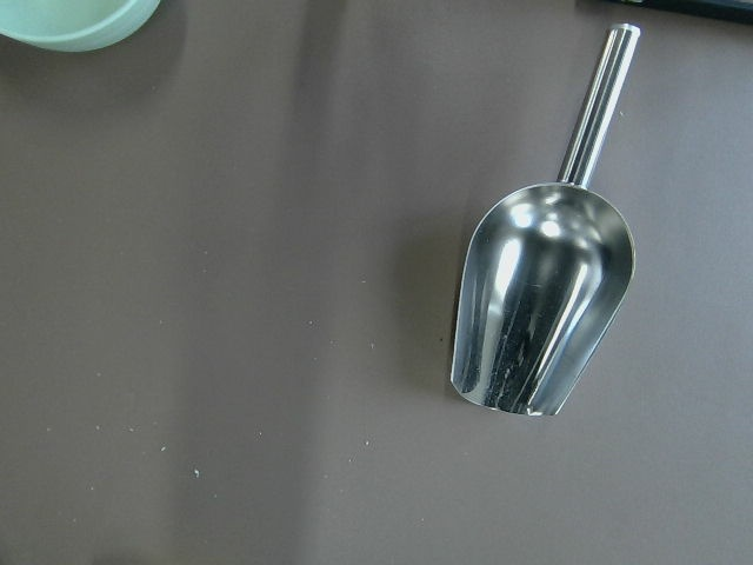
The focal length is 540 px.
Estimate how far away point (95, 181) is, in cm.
36.0
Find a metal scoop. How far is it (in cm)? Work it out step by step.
Position in the image: (547, 273)
Opposite edges: (512, 193), (633, 254)
Span in pixels = sqrt((633 - 512)**2 + (254 - 193)**2) = 136 px
True span ~ 7.8 cm
Depth = focal length * true span / span in pixels = 540 * 7.8 / 136 = 31.0 cm
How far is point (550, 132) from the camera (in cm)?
35.8
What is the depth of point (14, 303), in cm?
36.0
